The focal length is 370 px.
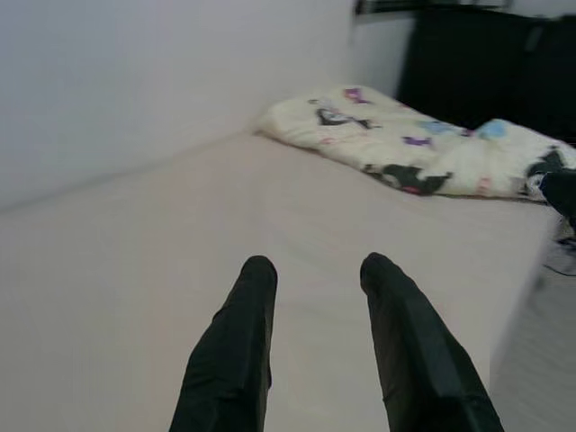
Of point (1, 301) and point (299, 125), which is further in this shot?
point (299, 125)

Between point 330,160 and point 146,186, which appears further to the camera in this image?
point 330,160

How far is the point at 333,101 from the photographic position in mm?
1283

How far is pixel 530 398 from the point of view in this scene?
38.07 inches

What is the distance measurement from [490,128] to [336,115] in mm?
461

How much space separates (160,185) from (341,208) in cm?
40.7

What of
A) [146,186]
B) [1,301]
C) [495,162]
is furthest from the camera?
[495,162]

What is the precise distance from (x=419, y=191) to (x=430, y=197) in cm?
3.1

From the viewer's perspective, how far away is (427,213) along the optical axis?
842 millimetres

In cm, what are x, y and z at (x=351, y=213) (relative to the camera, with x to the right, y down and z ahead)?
(13.2, -0.4, 80.6)

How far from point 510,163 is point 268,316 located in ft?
3.432

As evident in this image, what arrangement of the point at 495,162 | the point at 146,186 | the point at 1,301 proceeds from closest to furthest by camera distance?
1. the point at 1,301
2. the point at 146,186
3. the point at 495,162

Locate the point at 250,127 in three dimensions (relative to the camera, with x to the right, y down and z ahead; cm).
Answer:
(-12.4, -26.9, 111.5)

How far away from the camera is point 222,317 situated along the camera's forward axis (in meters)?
0.074

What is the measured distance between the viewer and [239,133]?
43.02 inches

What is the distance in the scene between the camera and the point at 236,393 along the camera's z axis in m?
0.065

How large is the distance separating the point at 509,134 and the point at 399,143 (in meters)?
0.318

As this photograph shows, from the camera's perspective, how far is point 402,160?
3.072ft

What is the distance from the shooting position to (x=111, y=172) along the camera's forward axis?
831 millimetres

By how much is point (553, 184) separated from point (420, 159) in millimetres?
752

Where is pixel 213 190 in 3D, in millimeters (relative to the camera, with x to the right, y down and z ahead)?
(-174, -57, 822)

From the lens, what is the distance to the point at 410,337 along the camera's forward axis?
7.1cm

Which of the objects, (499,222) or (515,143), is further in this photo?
(515,143)
